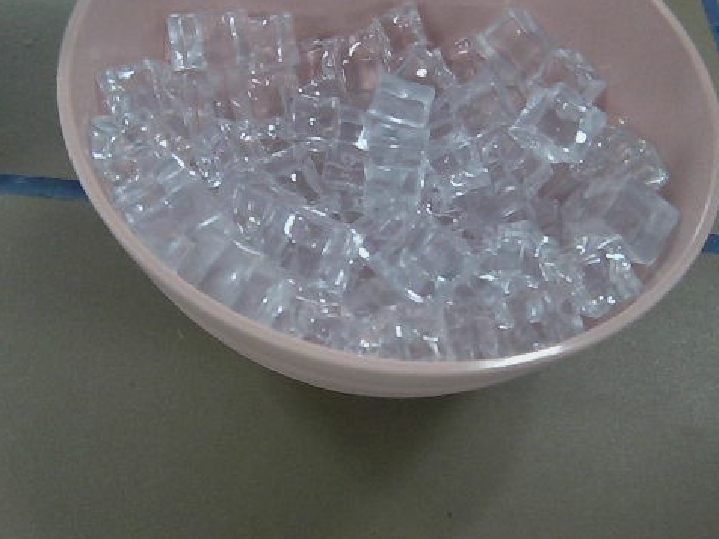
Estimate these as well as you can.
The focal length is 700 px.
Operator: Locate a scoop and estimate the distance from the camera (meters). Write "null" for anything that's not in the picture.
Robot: null
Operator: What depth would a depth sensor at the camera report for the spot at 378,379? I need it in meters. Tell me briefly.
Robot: About 0.18 m from the camera.
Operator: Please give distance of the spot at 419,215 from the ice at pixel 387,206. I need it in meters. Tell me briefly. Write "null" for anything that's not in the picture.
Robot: ~0.01 m
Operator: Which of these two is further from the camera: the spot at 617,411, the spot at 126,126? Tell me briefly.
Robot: The spot at 617,411, it's more distant.
